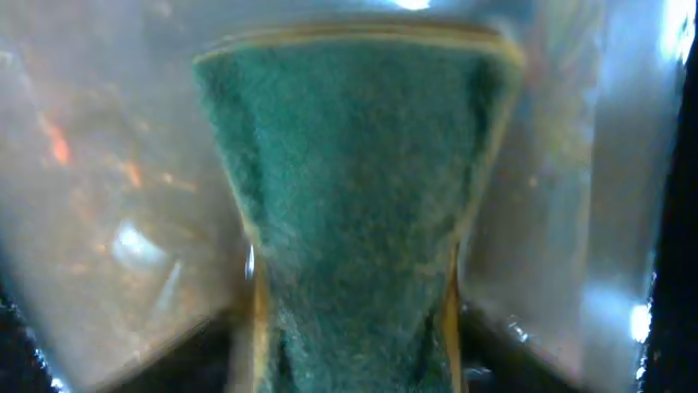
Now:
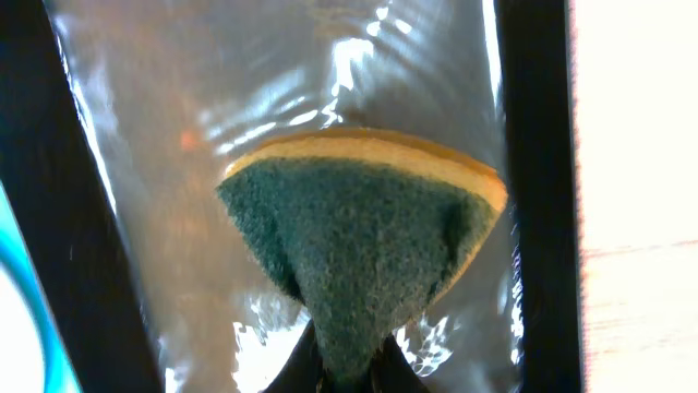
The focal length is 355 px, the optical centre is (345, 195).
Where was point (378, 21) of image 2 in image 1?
out of view
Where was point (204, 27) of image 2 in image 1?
out of view
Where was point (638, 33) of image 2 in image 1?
out of view
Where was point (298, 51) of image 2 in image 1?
out of view
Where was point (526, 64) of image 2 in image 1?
out of view
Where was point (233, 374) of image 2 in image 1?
out of view
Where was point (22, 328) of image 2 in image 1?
out of view
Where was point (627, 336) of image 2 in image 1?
out of view
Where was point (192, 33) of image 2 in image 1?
out of view
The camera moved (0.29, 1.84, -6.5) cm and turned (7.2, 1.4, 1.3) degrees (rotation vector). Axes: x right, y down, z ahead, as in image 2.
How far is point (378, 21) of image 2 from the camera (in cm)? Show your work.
In image 1: out of view, so can't triangulate
Depth by eye ≈ 13.6 cm
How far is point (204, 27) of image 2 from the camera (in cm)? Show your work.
In image 1: out of view, so can't triangulate
Depth by eye ≈ 13.9 cm
